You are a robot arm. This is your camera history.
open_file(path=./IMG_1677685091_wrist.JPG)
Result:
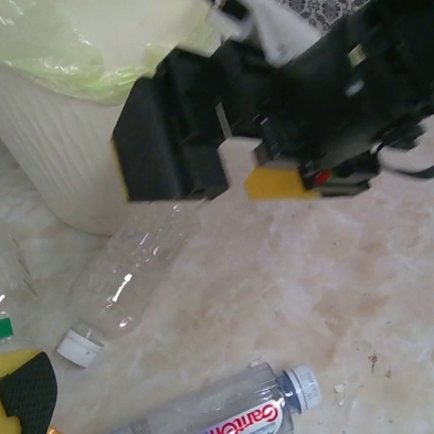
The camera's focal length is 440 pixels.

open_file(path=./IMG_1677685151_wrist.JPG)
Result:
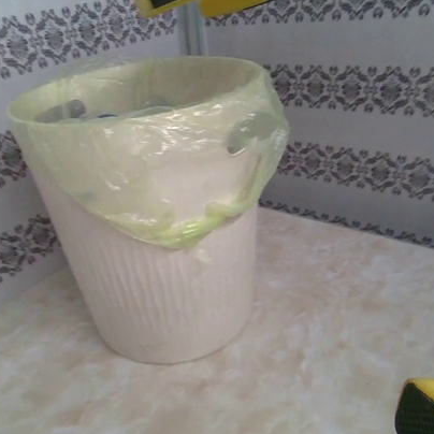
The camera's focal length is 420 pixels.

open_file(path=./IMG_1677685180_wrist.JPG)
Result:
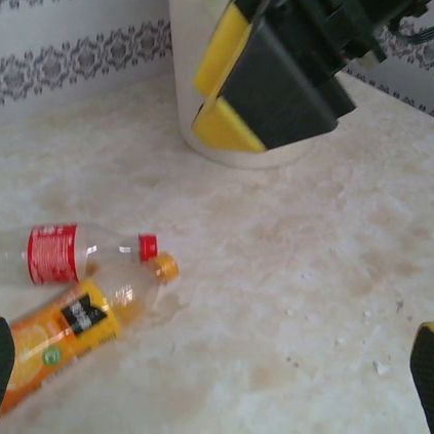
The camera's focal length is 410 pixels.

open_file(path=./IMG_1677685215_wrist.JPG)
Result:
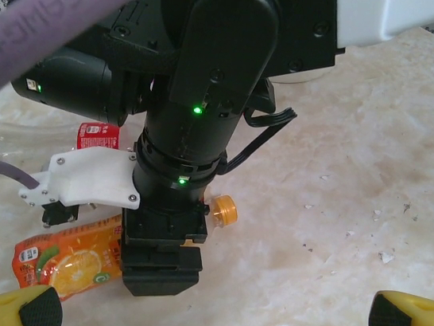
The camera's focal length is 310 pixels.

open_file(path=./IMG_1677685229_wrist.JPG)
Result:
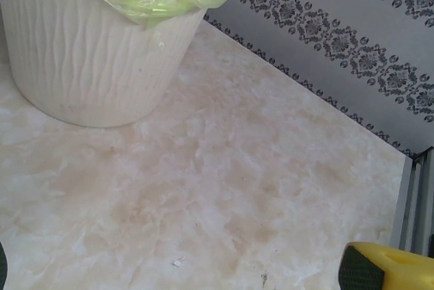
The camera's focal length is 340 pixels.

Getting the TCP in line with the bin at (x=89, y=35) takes 8 cm left and 2 cm up.
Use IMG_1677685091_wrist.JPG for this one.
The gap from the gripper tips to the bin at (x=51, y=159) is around 35 cm.
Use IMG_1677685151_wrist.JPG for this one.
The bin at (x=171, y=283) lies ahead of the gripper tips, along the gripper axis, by 29 cm.
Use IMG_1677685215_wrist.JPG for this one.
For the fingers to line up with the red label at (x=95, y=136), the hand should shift 13 cm left.
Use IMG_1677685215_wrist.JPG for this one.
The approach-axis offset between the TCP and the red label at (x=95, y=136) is 26 cm.
